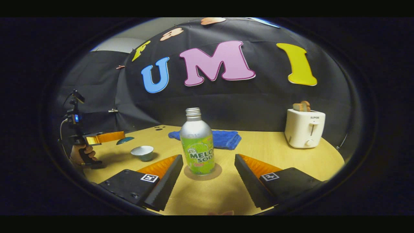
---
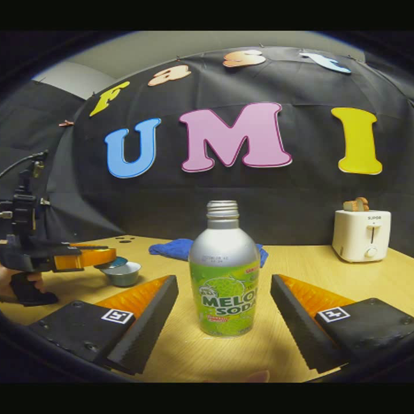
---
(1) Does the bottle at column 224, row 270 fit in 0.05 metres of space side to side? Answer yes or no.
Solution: No
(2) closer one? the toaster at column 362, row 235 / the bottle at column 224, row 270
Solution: That would be the bottle.
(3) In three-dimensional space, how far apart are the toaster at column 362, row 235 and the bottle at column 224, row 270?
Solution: 0.323 metres or so.
